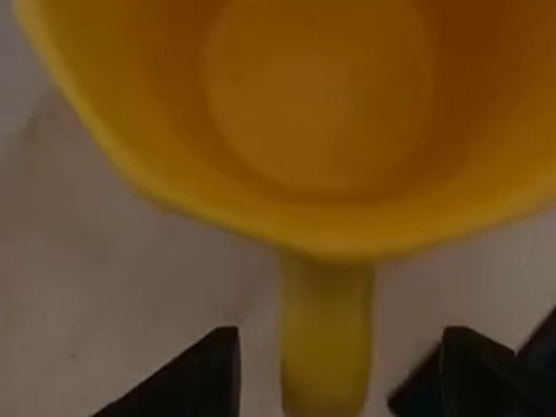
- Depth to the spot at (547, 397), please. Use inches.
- Roughly 2.9 inches
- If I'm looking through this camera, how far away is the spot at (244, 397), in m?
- Roughly 0.185 metres
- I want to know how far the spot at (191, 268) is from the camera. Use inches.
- Roughly 7.3 inches
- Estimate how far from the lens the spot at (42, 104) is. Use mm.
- Roughly 186 millimetres
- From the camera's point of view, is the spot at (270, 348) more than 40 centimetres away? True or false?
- False
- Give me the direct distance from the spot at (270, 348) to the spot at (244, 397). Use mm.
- Roughly 18 millimetres
